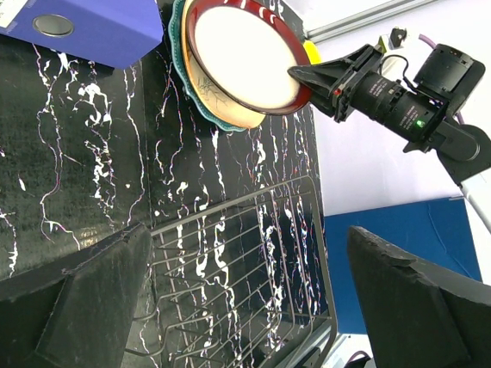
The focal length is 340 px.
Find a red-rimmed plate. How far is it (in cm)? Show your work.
Position in the image: (245, 48)
Endpoints: (194, 3), (306, 103)
Size in pixels = sqrt((306 - 194)^2 + (103 - 3)^2) = 150 px
Actual size: about 19.8 cm
Distance = focal length * actual size / size in pixels = 340 * 19.8 / 150 = 44.9 cm
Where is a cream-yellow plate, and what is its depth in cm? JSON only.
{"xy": [230, 111], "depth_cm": 45.1}
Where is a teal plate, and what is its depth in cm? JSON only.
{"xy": [175, 25], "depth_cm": 41.4}
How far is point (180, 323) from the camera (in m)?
0.39
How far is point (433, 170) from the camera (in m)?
0.76
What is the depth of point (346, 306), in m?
0.78
